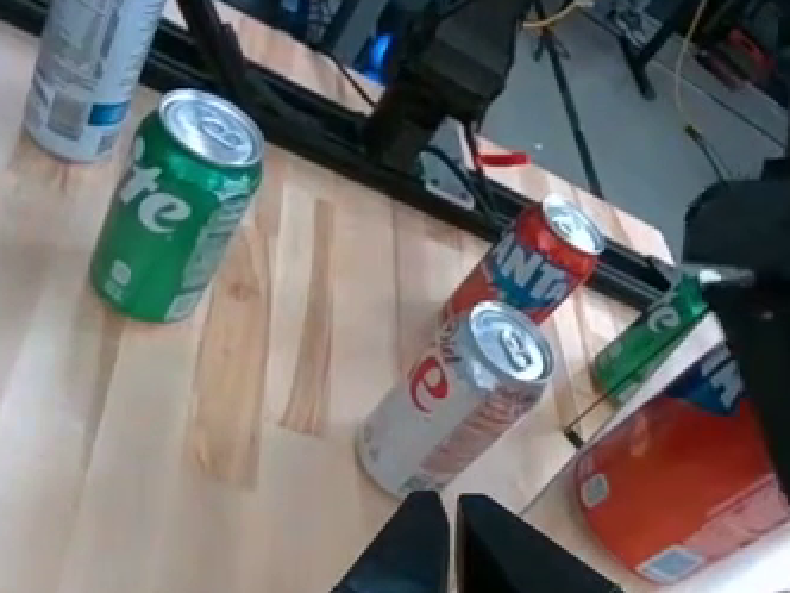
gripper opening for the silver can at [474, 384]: 6.0 cm
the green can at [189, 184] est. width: 5.9 cm
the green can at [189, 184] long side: 12.7 cm
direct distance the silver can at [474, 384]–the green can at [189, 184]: 17.1 cm
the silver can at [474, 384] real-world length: 12.9 cm
